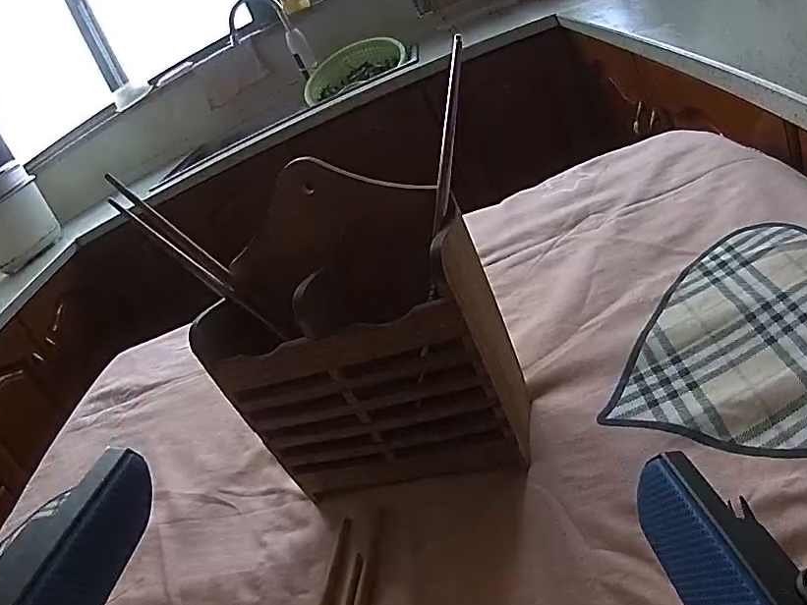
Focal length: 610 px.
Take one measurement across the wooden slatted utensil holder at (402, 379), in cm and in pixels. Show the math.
Actual size: about 17.3 cm
Edges: (330, 166), (375, 484)
Apparent size = sqrt((375 - 330)^2 + (484 - 166)^2) = 321 px
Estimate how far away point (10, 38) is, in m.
1.873
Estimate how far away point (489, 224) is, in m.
0.556
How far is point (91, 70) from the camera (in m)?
1.950
